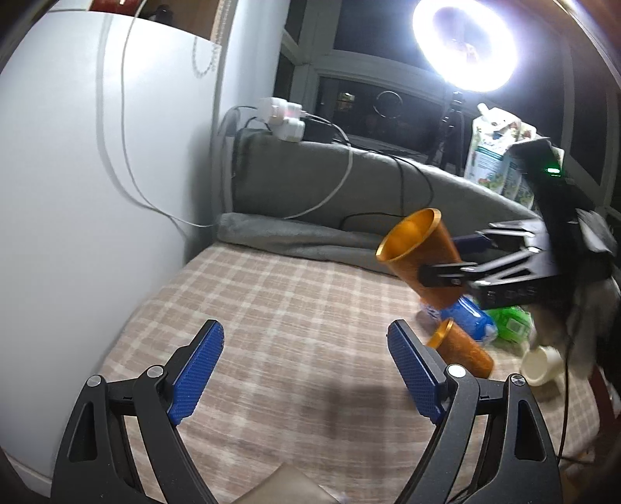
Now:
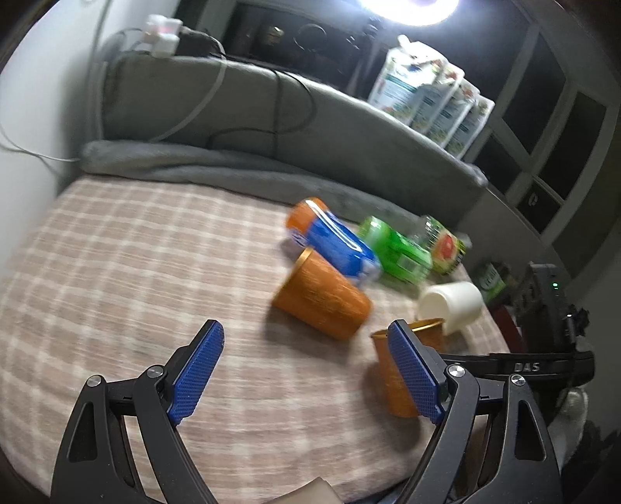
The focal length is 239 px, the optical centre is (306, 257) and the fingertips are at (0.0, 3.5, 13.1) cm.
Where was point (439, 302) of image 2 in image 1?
[540, 355]
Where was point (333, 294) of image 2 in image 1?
[469, 354]
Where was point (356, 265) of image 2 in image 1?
[480, 330]
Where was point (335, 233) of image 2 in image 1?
[463, 306]
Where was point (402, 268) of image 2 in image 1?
[509, 330]
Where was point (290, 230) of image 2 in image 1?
[423, 305]
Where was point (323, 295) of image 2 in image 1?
[462, 356]
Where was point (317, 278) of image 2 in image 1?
[458, 343]
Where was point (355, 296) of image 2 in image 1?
[484, 356]
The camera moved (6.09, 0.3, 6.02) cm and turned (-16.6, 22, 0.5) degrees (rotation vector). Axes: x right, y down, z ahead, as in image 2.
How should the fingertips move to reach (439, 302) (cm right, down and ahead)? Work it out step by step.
Same point in image 1: (540, 355)
Lens distortion: too large to triangulate
Estimated depth ≈ 26.7 cm
Right of the camera ≈ 17.0 cm
Down from the camera ≈ 5.7 cm
Offset = (right, down, depth) - fingertips = (17.0, 5.7, 26.7) - (0.0, 3.5, 13.1) = (17.0, 2.2, 13.6) cm
Would the fingertips close on that exact spot? no
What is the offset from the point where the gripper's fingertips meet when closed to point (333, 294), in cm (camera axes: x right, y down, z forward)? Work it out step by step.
Same point in image 1: (469, 354)
Lens distortion: too large to triangulate
Estimated depth ≈ 20.9 cm
Right of the camera = (x - centre x) · depth / focal length = (333 - 306) · 20.9 / 239 = 2.4 cm
Down from the camera = (y - centre y) · depth / focal length = (294 - 257) · 20.9 / 239 = 3.2 cm
Offset = (right, down, depth) - fingertips = (2.4, 3.2, 20.9) - (0.0, 3.5, 13.1) = (2.4, -0.3, 7.8) cm
Would the fingertips close on that exact spot? no
